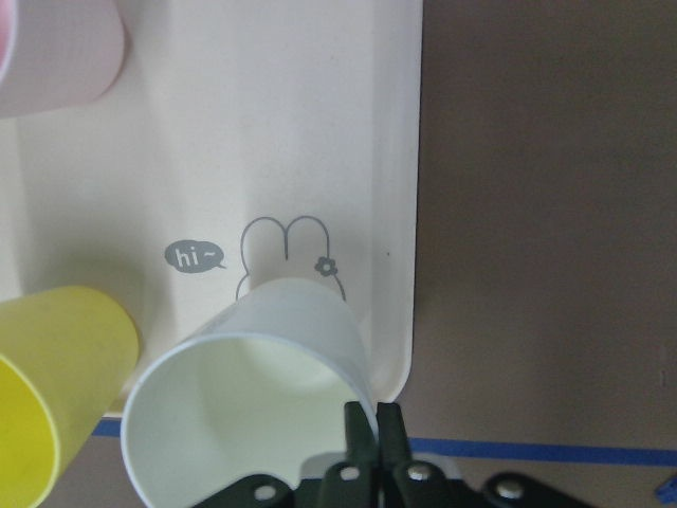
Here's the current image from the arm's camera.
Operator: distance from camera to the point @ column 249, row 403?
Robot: 20.9 centimeters
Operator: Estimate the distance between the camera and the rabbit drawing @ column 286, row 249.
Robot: 23.2 centimeters
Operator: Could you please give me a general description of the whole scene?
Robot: A black gripper is at the bottom of the view, by the rim of a pale, whitish cup. A yellow cup and a pale pink cup are partly visible on the left, and a light-coloured tray with a simple line drawing lies beneath. The tray rests on a brownish surface with a blue strip along it.
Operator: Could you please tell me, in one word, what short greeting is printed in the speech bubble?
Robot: Hi
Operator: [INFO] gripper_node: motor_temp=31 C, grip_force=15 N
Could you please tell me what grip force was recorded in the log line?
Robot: The recorded grip force was 15 N.
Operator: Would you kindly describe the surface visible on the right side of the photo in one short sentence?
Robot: It is a plain, brownish-grey surface with a strip of blue running across it.
